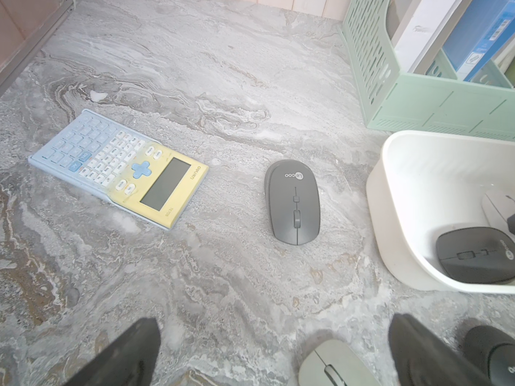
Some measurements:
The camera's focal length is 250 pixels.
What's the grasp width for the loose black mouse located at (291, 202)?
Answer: 5.7 cm
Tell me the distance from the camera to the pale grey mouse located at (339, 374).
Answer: 19.2 cm
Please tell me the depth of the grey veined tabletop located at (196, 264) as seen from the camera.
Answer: 23.9 cm
